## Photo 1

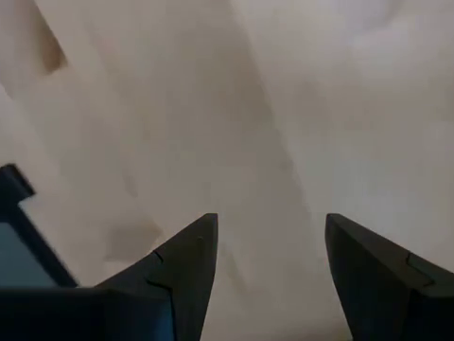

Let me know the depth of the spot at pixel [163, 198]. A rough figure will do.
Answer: 0.20 m
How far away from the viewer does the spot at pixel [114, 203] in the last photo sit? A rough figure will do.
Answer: 0.20 m
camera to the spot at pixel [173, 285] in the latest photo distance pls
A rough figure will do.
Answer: 0.06 m
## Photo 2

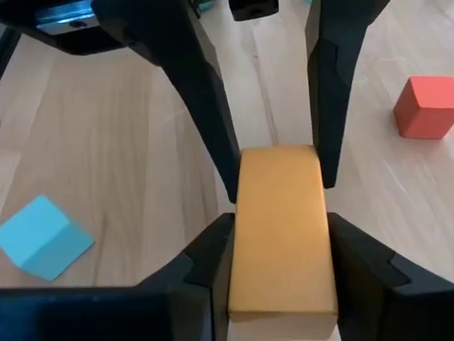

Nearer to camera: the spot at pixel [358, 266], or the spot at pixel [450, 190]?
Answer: the spot at pixel [358, 266]
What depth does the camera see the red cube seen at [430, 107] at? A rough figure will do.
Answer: 0.18 m
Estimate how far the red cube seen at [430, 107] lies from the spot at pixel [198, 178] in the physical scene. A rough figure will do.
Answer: 0.15 m
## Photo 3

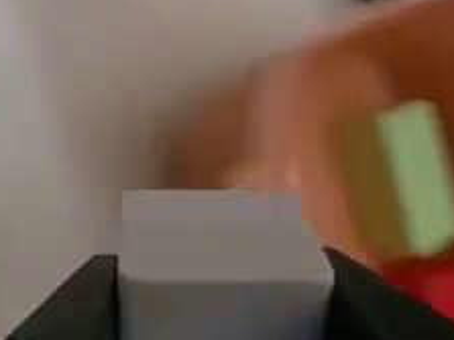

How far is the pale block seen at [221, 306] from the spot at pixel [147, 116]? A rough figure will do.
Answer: 0.17 m
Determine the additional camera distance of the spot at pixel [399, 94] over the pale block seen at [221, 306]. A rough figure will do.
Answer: 0.22 m
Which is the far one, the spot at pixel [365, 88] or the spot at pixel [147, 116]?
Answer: the spot at pixel [365, 88]
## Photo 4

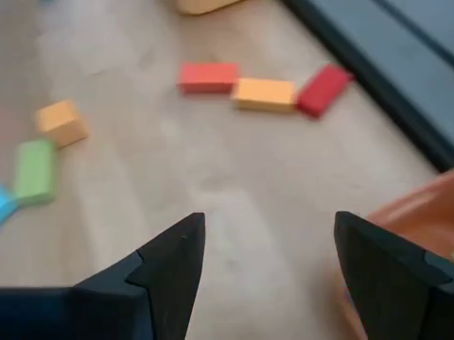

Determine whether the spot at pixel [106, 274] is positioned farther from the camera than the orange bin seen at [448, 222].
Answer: nope
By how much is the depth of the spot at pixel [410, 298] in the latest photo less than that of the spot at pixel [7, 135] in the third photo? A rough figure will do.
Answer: 0.16 m
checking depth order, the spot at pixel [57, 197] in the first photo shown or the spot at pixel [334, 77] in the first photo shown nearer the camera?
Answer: the spot at pixel [334, 77] in the first photo shown
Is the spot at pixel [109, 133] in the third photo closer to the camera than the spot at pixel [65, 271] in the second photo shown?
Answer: nope
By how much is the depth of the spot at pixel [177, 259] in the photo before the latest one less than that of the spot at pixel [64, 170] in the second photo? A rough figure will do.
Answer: 0.13 m
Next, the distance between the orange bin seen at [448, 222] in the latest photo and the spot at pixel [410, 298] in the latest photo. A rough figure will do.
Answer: 0.22 m
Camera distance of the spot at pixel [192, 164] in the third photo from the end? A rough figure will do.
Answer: 0.21 m
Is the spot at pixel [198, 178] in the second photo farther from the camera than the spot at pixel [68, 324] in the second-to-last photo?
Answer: yep
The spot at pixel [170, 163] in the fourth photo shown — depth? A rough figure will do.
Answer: 0.30 m
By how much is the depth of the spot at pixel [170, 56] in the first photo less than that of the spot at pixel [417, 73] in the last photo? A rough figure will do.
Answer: 1.25 m
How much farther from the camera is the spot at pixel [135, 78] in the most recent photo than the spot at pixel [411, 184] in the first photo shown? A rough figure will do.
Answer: 0.18 m
